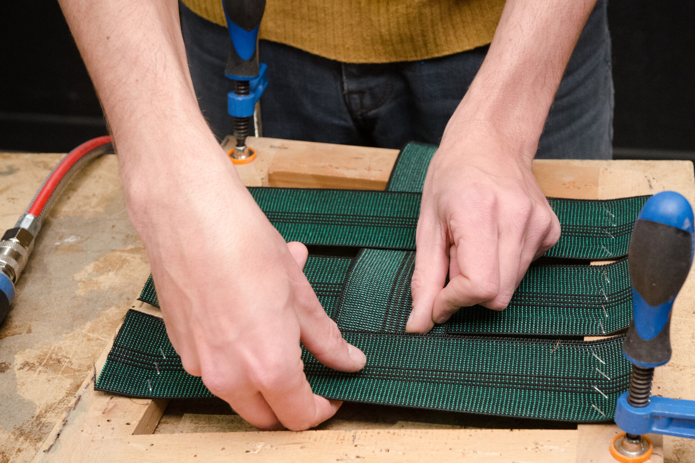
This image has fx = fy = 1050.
Determine the distance from the dark blue jeans @ (400, 94) to the spot at pixel (311, 213). (in centimetres) Round it. Leave out the unit.
18

Camera-to-dark blue jeans range in centimetres? Round it. Leave out the unit.
95

I want to know how far the spot at pixel (311, 213) is from the camera. (in centimetres) Round it. Leave out the unit.
83

How far from the camera would you say the spot at pixel (42, 282) is in centimetres? Round it. Leave out the unit.
80

Can you measure the spot at pixel (142, 394) to the spot at pixel (597, 188) in centimetres? Round it. Leave out the unit.
40

